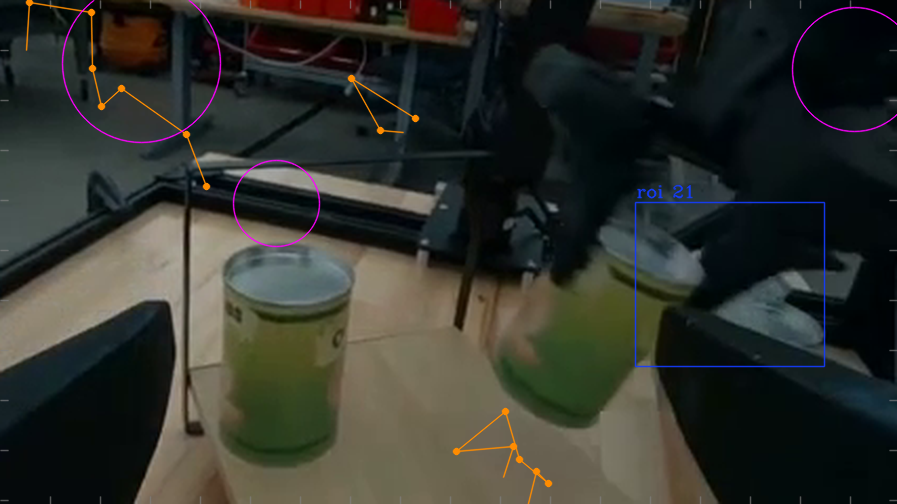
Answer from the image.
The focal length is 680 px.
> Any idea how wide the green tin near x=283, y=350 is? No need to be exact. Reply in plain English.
The green tin near x=283, y=350: about 6 centimetres.
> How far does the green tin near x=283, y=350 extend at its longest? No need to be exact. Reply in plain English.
close to 11 centimetres
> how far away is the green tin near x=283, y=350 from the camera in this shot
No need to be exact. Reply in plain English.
Somewhere near 33 centimetres.
